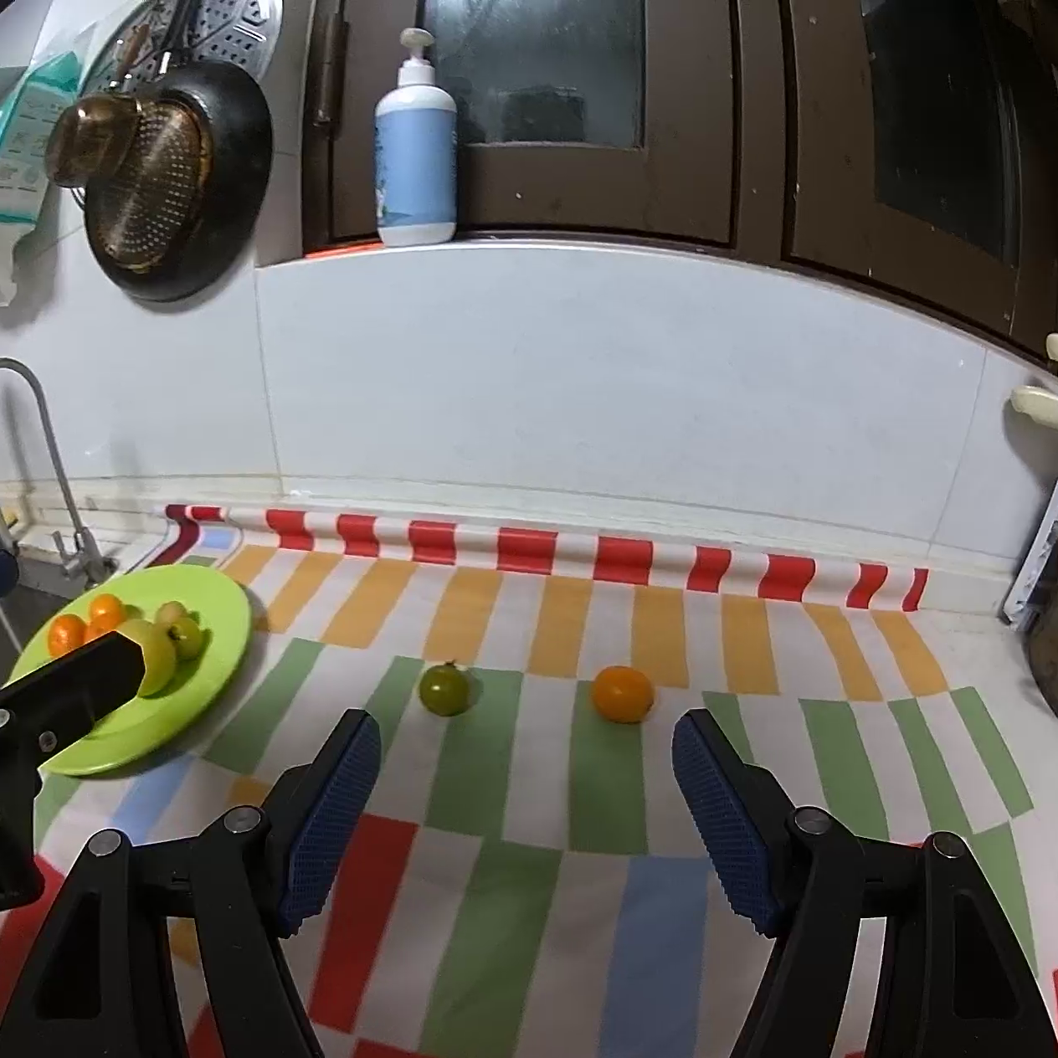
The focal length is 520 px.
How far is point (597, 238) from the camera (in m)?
0.337
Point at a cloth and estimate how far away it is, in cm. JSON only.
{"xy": [503, 921], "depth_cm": 18.6}
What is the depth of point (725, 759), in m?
0.090
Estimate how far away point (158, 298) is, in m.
0.318
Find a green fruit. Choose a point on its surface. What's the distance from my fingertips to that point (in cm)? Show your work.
Where the fingertips would meet: at (530, 718), depth ≈ 12.9 cm
Green fruit: at (446, 689), depth ≈ 27.9 cm
Ahead = object depth - fingertip depth = 27.9 - 12.9 = 15.0 cm
Right of the fingertips ≈ -4.5 cm
Down from the fingertips ≈ 2.6 cm
Total distance = sqrt(ahead^2 + right^2 + down^2) = sqrt(15.0^2 + (-4.5)^2 + 2.6^2) = 15.9 cm
